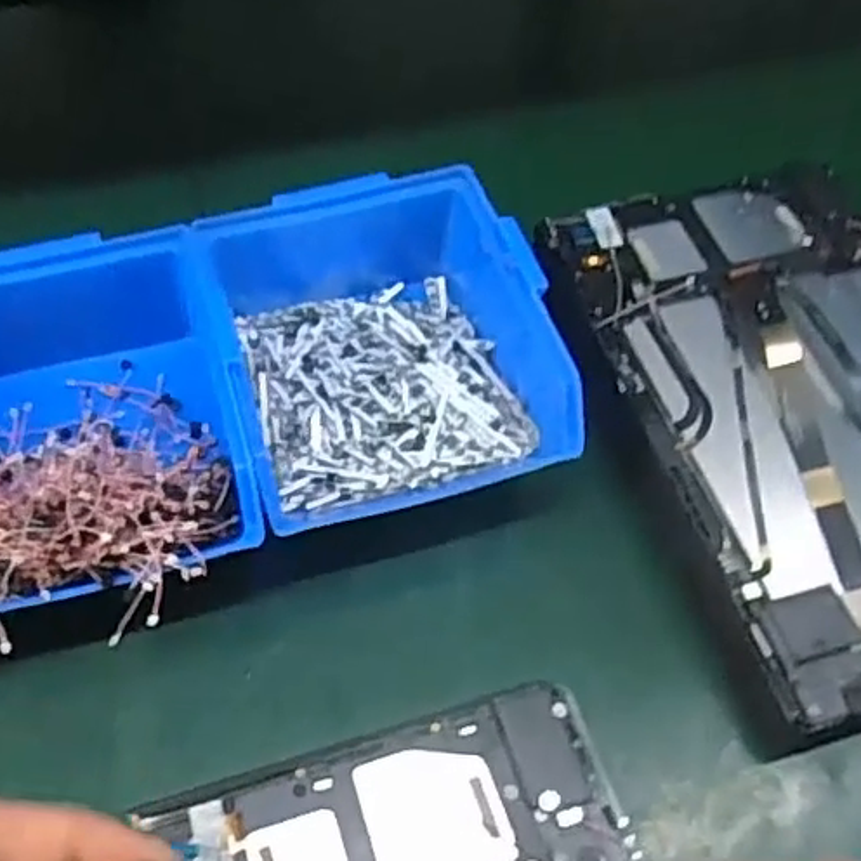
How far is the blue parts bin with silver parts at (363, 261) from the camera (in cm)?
40.6
